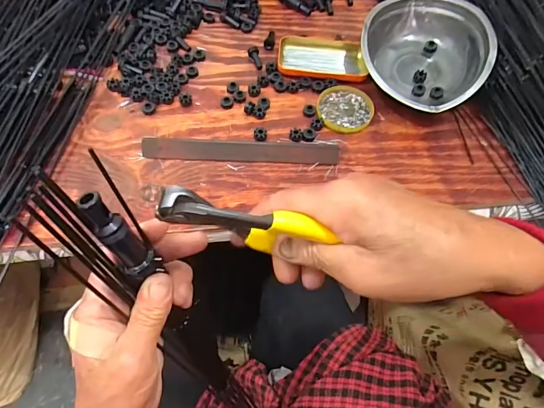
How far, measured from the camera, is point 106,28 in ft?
2.04

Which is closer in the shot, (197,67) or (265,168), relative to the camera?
(265,168)

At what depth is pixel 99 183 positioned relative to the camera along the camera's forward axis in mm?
495

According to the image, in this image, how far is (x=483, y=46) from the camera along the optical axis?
54.7 cm

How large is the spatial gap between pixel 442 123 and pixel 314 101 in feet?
0.65

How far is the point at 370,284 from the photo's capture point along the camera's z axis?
200 mm

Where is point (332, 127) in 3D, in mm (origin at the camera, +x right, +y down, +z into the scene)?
(90, -113, 555)

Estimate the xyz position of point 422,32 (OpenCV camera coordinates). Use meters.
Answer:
(0.247, -0.282, 0.617)

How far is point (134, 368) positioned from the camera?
0.23m

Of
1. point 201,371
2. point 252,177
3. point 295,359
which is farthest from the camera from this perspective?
point 201,371

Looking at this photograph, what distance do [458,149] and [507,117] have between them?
3.81 inches

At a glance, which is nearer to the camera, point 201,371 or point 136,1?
point 136,1

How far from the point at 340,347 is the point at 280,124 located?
0.33m

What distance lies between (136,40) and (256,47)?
19.8 centimetres

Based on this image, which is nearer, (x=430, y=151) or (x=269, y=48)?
(x=430, y=151)

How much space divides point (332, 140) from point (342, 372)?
32.0 centimetres

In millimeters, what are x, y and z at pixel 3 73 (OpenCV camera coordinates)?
(-385, -187, 539)

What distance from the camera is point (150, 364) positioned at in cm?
24.1

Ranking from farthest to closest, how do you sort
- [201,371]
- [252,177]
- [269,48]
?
1. [201,371]
2. [269,48]
3. [252,177]

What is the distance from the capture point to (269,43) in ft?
2.09

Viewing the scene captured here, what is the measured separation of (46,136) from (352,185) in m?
0.48

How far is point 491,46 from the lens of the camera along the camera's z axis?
1.753ft

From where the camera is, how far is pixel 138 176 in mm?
503
